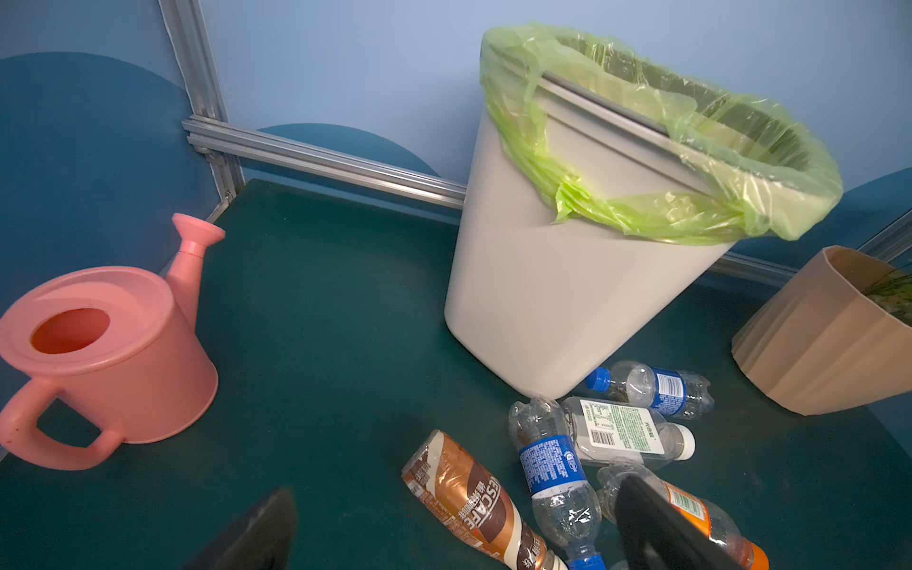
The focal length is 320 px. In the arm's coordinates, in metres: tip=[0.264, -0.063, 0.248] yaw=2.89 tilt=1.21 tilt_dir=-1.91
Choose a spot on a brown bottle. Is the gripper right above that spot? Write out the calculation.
Brown bottle: pixel (474, 504)
Spot straight below the gripper: below the image
Offset right in the image ≈ 0.069 m
Offset up in the image ≈ 0.046 m
Image right, in the arm's axes = (cos(yaw), sin(yaw)) = (cos(2.89), sin(2.89)) = (-0.969, 0.249)
Image up, in the arm's axes = (-sin(yaw), cos(yaw)) = (-0.249, -0.969)
Move = offset right · image right + offset up · image up = 0.069 · (-0.969, 0.249) + 0.046 · (-0.249, -0.969) = (-0.078, -0.027) m
Target = tip + move = (0.264, -0.063) + (-0.078, -0.027) = (0.186, -0.090) m
Distance to move = √((-0.078)² + (-0.027)²) = 0.083 m
Lined up (within 0.02 m)? 0.083 ≥ 0.02, so no
